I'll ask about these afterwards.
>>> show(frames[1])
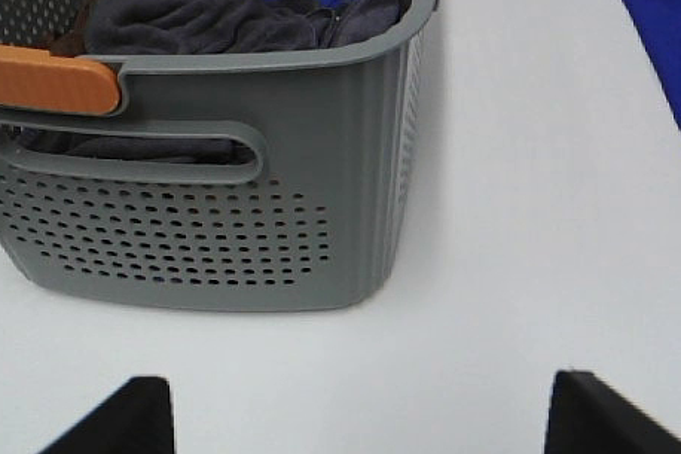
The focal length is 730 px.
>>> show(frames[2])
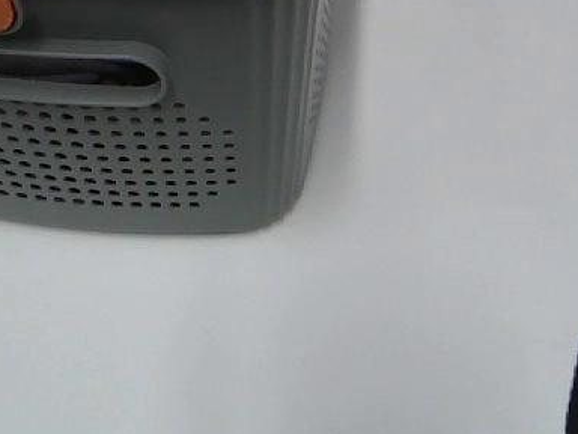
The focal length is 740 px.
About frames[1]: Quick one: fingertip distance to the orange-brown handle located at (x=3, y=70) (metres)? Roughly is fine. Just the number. 0.23
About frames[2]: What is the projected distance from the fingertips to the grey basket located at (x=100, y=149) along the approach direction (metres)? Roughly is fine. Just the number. 0.24
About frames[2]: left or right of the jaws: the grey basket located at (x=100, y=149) left
